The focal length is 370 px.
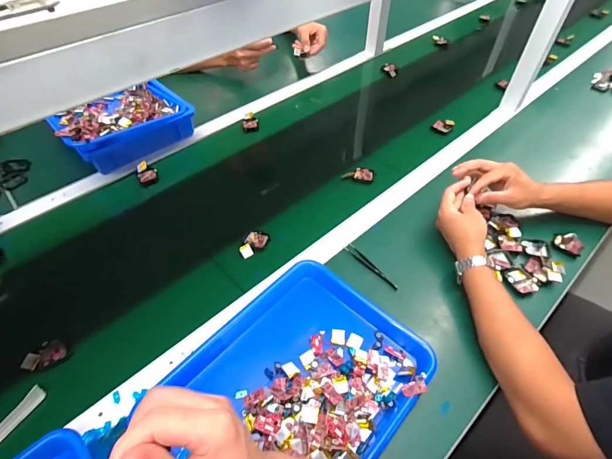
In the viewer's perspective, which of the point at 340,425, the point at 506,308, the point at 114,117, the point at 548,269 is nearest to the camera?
the point at 340,425

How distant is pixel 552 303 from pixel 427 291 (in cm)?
18.9

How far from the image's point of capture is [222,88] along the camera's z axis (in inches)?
37.96

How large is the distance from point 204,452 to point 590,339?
2.606ft

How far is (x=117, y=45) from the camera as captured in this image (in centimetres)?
26.2

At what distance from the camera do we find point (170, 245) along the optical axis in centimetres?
91.3

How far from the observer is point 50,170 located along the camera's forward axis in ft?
2.620

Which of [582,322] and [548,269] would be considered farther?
[582,322]

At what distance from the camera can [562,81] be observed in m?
0.958

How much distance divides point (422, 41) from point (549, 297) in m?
0.889

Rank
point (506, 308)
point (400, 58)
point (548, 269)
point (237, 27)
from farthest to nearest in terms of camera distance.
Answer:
point (400, 58) → point (548, 269) → point (506, 308) → point (237, 27)

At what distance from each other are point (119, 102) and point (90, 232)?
0.342 m

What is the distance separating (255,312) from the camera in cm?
53.2

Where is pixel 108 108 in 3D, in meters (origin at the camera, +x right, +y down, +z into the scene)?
(-0.452, -0.277, 0.838)

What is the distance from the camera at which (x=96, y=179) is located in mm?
754

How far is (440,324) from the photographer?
53.8 centimetres

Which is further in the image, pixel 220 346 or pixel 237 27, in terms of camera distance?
pixel 220 346

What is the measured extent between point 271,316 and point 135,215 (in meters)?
0.429

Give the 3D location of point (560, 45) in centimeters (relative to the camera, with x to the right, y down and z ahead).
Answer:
(76.8, -55.7, 110.5)

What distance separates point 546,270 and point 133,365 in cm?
67.1

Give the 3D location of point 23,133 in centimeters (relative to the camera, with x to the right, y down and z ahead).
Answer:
(-60.7, -20.7, 78.4)

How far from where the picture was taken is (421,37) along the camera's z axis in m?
1.133
